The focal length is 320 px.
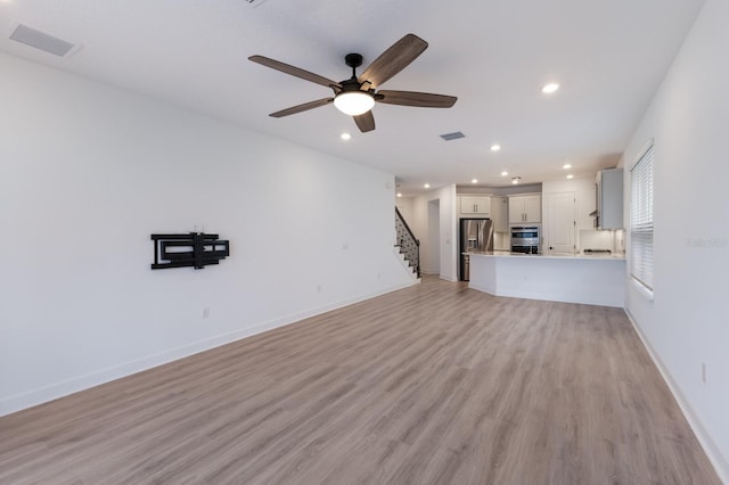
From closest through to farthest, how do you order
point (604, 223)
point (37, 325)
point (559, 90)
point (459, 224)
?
point (37, 325) < point (559, 90) < point (604, 223) < point (459, 224)

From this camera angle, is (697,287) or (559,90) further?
(559,90)

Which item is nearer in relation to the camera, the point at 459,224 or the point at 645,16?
the point at 645,16

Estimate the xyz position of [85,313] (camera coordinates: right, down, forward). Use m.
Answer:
(-2.60, 0.66, 3.00)

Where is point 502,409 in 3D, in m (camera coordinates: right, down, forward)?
(1.08, 1.31, 2.52)

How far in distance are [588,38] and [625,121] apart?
96.7 inches

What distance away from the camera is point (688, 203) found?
7.88ft

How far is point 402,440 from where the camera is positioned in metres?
2.15

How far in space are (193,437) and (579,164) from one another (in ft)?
25.3

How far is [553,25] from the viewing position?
2.28 m

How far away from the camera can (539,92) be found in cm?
333

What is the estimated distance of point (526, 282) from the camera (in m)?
6.79

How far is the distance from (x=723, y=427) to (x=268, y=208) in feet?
15.8

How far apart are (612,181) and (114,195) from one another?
24.2ft

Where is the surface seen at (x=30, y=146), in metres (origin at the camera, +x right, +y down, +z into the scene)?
(-2.83, -0.81, 2.72)

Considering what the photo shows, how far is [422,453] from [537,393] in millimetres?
1340

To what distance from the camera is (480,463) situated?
1921 mm

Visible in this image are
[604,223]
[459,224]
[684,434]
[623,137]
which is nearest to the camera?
[684,434]

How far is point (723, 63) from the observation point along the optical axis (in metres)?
1.87

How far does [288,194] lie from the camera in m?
5.13

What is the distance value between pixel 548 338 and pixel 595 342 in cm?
52

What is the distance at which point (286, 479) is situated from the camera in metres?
1.82

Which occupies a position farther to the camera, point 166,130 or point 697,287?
point 166,130
